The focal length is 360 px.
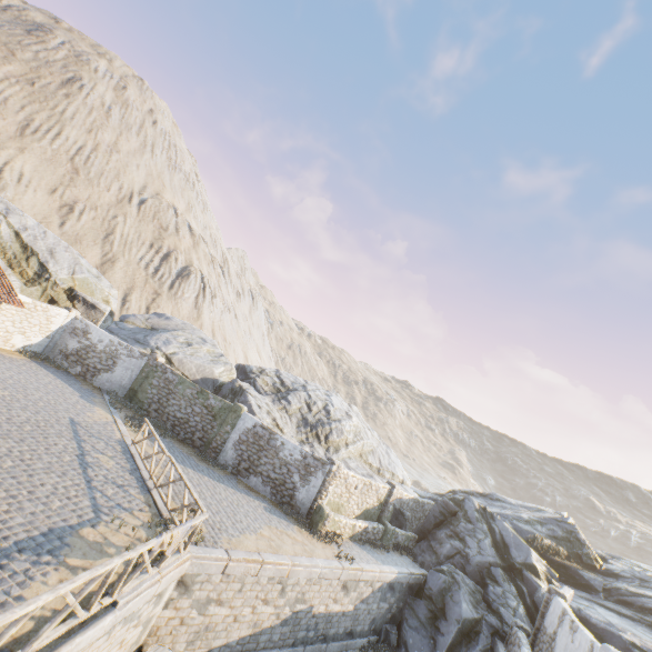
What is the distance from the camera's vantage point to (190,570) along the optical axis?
1014 cm

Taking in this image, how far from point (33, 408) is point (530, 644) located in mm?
23162

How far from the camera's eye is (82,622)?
21.5 ft

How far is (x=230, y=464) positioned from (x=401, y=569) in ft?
33.4

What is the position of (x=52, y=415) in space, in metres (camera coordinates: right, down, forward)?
(-10.96, 3.58, 14.01)

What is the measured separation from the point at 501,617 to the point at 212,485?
1495 centimetres

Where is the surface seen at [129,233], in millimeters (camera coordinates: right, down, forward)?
(-27747, -13013, 48839)

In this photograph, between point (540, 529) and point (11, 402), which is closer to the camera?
point (11, 402)

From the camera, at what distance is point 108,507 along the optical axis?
33.9 feet

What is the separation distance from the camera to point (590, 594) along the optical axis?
2217 centimetres

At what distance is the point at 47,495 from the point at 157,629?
187 inches

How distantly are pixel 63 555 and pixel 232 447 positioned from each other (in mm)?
11564

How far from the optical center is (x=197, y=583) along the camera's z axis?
34.3 feet

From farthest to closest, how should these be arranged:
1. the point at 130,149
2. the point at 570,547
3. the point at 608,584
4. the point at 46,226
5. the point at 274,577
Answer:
the point at 130,149, the point at 46,226, the point at 570,547, the point at 608,584, the point at 274,577

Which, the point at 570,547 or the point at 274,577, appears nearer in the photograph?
the point at 274,577

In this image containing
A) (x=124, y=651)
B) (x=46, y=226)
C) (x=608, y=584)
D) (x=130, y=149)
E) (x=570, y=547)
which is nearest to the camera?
(x=124, y=651)

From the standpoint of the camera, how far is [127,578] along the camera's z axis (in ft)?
25.0

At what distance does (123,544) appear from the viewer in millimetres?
9177

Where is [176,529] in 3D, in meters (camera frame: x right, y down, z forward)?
(-3.69, 4.96, 8.73)

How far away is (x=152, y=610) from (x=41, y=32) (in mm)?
85230

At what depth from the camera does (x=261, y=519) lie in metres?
15.3

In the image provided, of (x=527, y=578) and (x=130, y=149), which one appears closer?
(x=527, y=578)

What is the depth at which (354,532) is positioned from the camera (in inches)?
758
